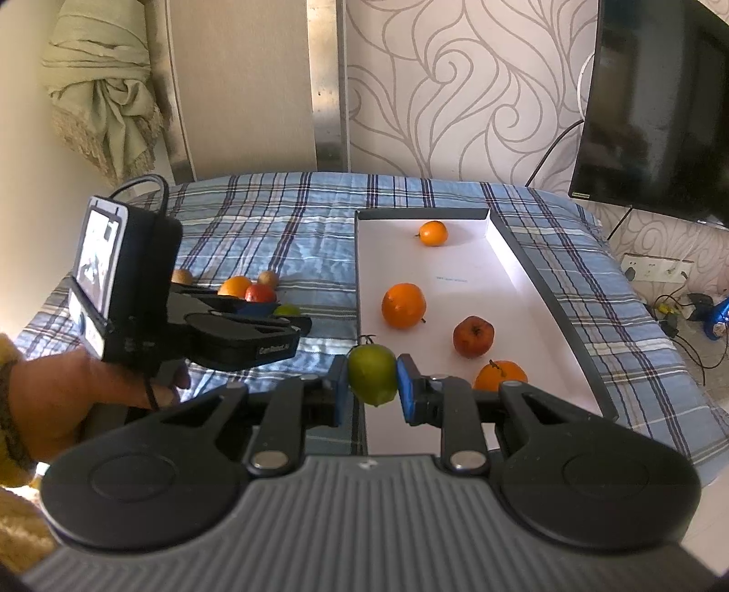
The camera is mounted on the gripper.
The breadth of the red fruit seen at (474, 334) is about 3.4 centimeters.
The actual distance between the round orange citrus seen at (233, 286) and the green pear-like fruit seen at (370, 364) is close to 23.1 centimeters.
